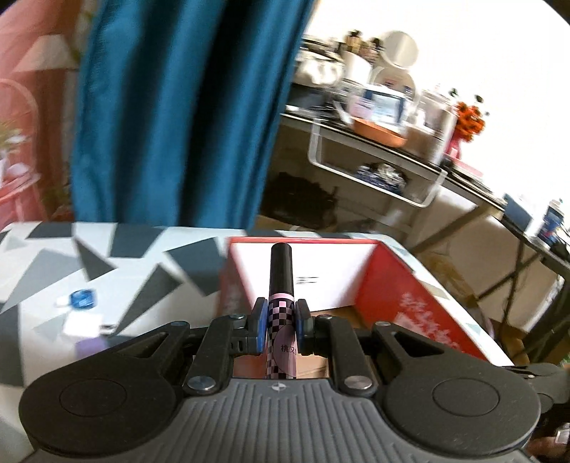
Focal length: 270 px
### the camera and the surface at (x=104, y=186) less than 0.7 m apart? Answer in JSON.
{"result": true}

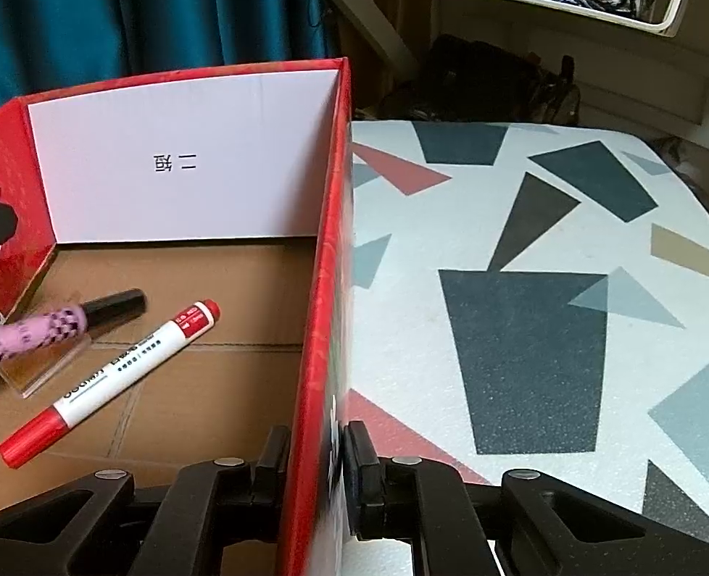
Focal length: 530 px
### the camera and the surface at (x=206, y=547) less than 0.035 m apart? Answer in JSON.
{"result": false}

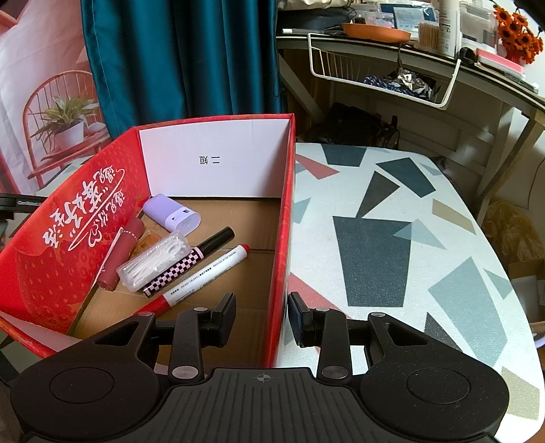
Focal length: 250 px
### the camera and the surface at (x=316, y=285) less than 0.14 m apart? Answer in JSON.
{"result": false}

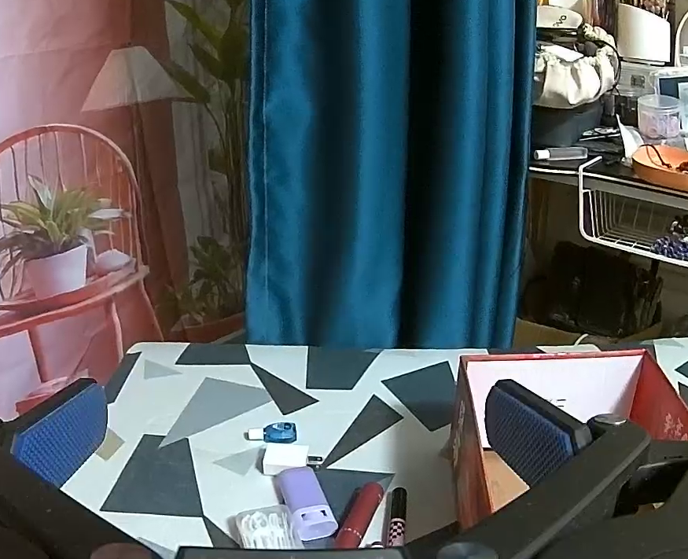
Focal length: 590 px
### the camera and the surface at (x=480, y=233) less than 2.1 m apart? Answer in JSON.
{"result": true}

